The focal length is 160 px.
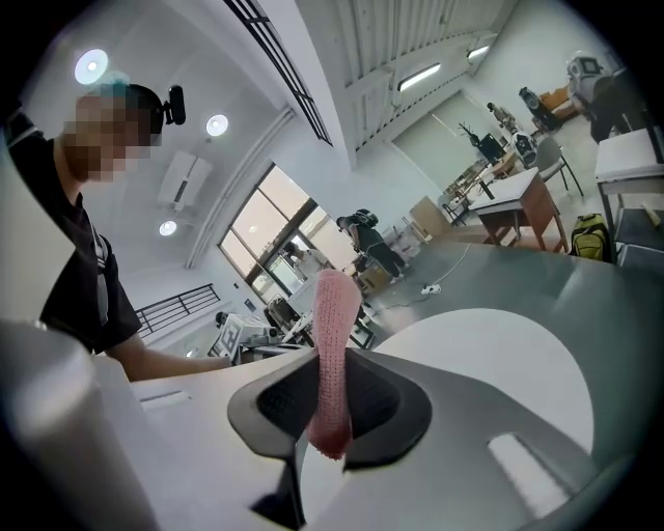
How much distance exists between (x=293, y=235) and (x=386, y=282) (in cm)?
299.3

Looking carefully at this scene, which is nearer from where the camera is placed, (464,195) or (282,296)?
(464,195)

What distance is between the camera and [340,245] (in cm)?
426.3

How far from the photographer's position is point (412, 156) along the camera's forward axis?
3149 mm

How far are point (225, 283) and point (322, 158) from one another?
5.172 meters

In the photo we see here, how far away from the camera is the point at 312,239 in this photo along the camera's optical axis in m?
4.453

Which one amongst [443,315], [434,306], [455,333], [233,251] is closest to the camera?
[455,333]

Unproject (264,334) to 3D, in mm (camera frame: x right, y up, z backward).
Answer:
(-121, -115, -264)

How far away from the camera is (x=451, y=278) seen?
147.2cm

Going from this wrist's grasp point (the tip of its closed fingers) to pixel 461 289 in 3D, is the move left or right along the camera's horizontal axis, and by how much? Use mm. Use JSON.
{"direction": "right", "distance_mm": 1230}

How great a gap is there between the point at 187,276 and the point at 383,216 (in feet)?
22.325

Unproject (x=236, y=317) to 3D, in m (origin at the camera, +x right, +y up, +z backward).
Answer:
(-0.177, -0.087, -0.263)

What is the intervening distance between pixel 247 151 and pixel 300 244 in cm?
326.3

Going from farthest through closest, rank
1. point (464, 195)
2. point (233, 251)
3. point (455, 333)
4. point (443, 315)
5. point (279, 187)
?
1. point (233, 251)
2. point (279, 187)
3. point (464, 195)
4. point (443, 315)
5. point (455, 333)

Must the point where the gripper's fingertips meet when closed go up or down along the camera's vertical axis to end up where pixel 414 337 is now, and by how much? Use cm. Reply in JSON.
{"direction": "down", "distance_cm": 11.5}

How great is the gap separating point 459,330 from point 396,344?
0.173 m

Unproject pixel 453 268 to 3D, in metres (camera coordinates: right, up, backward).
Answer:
(1.466, 0.043, -1.574)

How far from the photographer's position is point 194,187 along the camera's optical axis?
10.910 feet

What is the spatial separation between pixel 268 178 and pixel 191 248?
144.63 inches

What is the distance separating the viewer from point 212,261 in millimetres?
5017

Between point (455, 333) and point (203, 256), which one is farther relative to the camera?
point (203, 256)

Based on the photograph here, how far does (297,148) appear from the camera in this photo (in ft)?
11.963

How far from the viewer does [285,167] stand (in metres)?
3.879

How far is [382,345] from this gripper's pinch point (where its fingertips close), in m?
0.400

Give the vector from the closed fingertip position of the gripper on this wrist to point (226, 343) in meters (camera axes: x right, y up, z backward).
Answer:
(-0.193, -0.087, -0.148)

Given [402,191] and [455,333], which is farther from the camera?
[402,191]

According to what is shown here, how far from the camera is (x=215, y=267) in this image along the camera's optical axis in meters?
5.026
